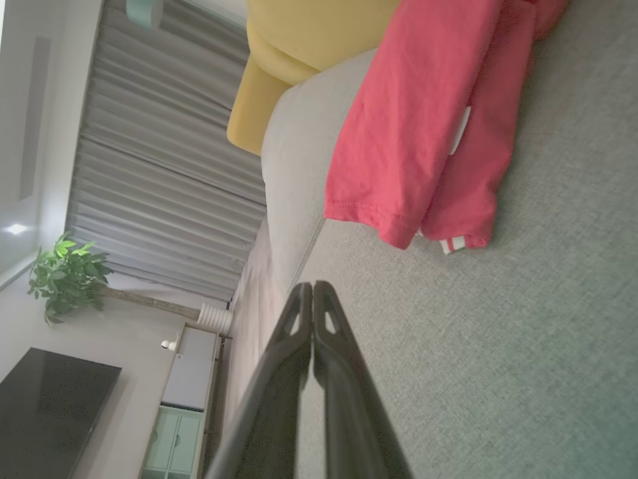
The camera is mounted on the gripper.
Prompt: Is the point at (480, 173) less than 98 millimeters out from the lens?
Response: No.

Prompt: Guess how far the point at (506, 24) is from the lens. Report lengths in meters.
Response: Approximately 0.176 meters.

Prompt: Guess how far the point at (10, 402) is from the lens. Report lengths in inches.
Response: Approximately 78.3 inches.

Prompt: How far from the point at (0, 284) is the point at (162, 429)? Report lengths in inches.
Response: Approximately 90.9 inches.

